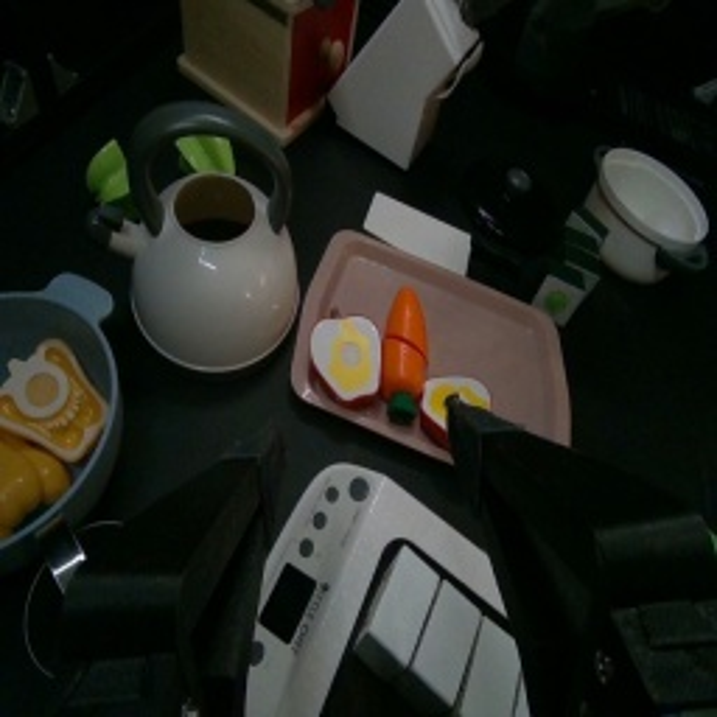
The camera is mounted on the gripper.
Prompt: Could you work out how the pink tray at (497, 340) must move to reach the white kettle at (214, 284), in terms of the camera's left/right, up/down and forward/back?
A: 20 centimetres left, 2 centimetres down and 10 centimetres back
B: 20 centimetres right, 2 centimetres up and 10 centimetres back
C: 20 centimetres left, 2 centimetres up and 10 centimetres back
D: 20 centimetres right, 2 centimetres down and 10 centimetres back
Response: C

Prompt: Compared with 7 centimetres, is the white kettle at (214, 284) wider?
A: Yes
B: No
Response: A

